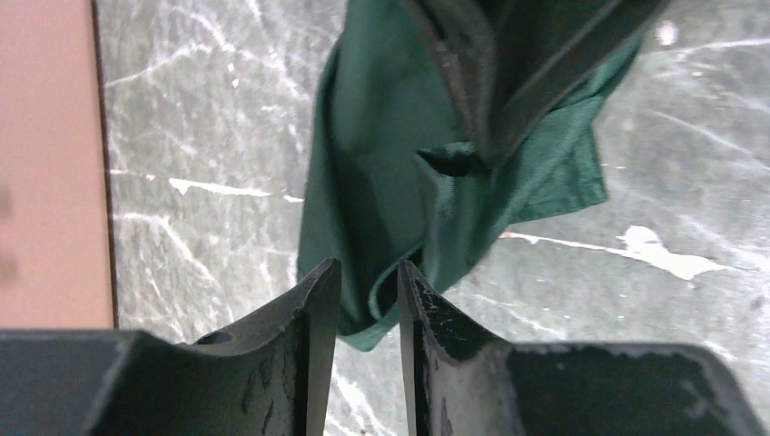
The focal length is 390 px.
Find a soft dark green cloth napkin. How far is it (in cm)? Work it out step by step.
Pixel: (408, 199)
Edge pixels: (310, 164), (584, 207)
Span in the image = sqrt((584 - 310)^2 + (207 - 164)^2) = 277 px
Actual span ≈ 13.1 cm
Depth = focal length * actual span / span in the image = 390 * 13.1 / 277 = 18.4 cm
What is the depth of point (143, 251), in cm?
32.3
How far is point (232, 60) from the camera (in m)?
0.25
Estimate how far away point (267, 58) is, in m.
0.23
